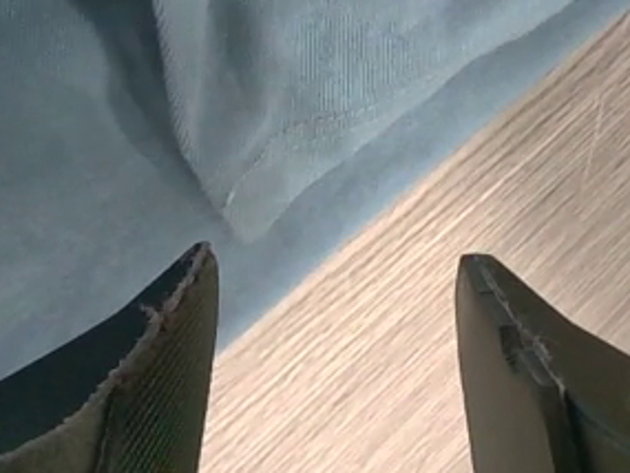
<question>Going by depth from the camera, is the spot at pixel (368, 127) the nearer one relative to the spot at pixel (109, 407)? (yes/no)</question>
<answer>No</answer>
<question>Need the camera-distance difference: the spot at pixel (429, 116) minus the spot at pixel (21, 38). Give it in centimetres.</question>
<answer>5 cm</answer>
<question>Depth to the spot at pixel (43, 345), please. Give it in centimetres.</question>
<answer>17 cm</answer>
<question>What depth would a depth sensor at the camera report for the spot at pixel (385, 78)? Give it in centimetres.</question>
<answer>16 cm</answer>
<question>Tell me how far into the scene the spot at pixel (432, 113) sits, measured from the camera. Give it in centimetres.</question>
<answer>19 cm</answer>
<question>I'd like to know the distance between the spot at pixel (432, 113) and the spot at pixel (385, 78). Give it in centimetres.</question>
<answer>4 cm</answer>
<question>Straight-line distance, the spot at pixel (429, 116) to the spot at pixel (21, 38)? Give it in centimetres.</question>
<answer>9 cm</answer>
